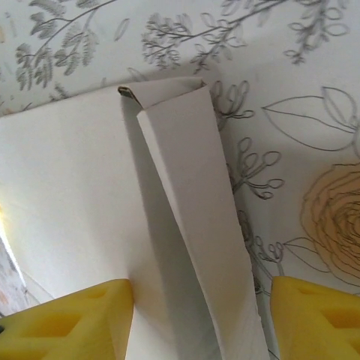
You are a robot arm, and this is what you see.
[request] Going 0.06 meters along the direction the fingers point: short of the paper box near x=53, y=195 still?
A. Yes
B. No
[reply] B
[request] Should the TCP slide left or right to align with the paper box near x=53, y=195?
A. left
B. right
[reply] A
